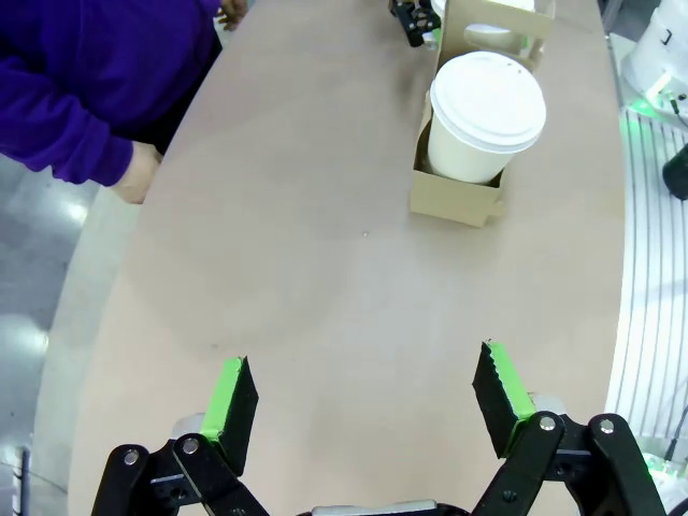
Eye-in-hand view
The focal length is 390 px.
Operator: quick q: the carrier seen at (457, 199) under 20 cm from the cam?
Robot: no
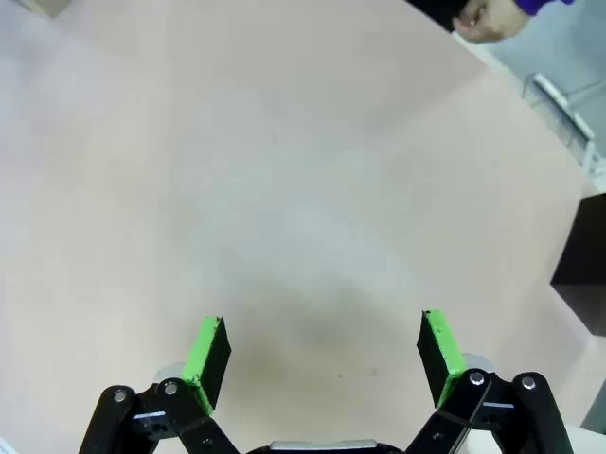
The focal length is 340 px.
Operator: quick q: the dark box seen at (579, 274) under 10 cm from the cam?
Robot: no
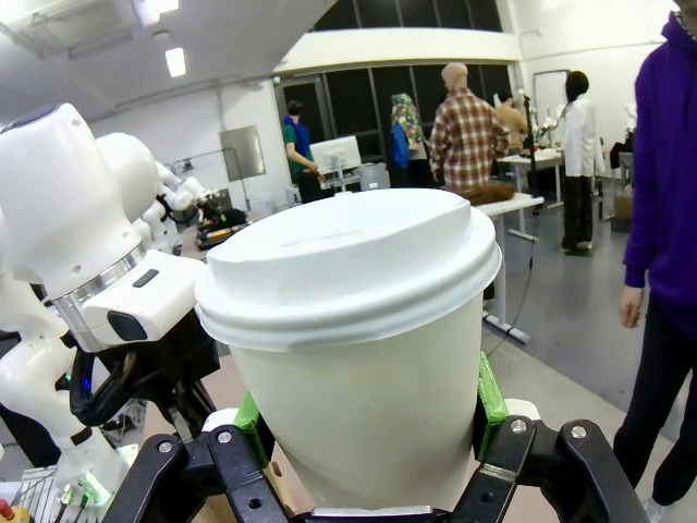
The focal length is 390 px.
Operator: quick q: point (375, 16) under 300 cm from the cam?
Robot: no
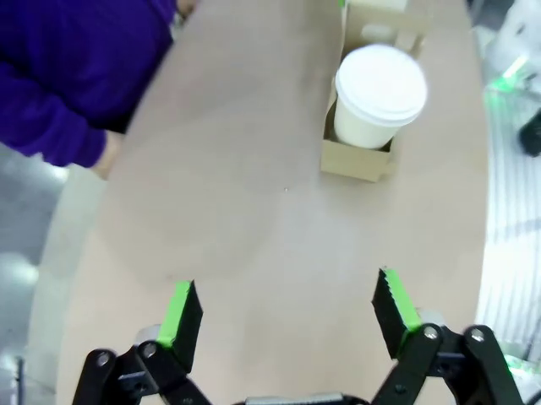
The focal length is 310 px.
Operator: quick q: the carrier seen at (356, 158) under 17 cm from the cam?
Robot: no
